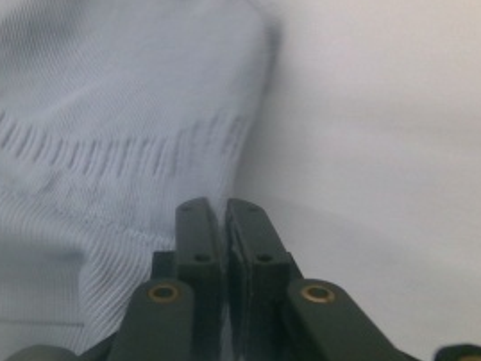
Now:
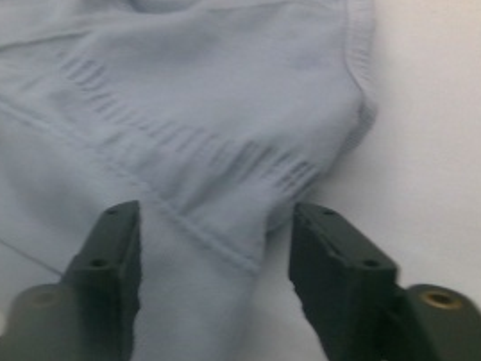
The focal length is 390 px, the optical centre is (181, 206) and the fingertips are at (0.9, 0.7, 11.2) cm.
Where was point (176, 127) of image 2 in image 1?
[104, 147]
